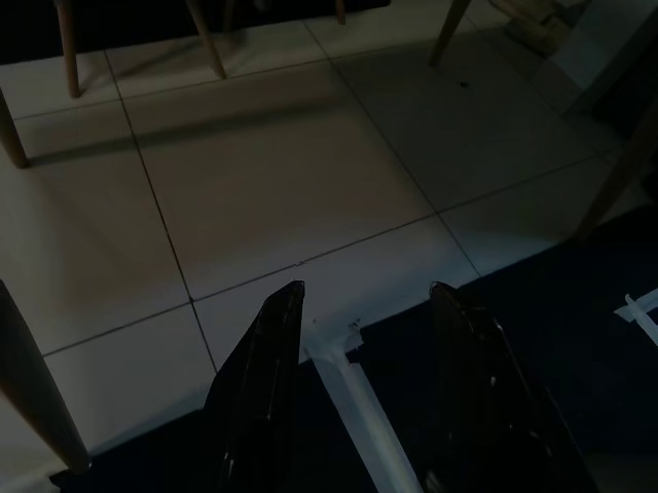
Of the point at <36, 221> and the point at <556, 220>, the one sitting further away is the point at <556, 220>.
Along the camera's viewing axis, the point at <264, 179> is 36.6 in out.
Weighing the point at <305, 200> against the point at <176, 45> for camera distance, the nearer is the point at <305, 200>.
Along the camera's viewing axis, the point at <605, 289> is 35.6 in out.
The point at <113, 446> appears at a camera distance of 24.3 in.
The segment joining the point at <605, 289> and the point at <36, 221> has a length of 46.7 in.
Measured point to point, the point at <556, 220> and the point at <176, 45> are 42.3 in apart.
